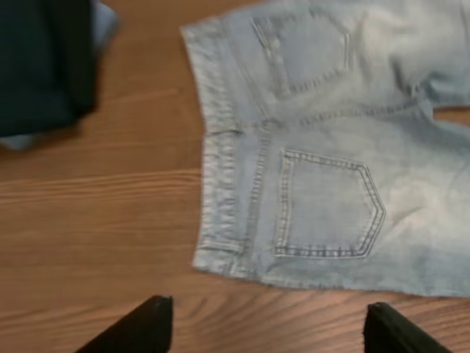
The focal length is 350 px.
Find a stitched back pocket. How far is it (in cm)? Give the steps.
Position in the image: (332, 212)
Opposite edges: (280, 202), (384, 210)
Size in the image = √((384 - 280)² + (210 - 202)²) = 104 px
True size ≈ 12.9 cm
Depth = focal length × true size / size in the image = 350 × 12.9 / 104 = 43.4 cm
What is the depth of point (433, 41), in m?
0.489
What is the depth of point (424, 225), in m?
0.422
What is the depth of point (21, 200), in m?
0.442
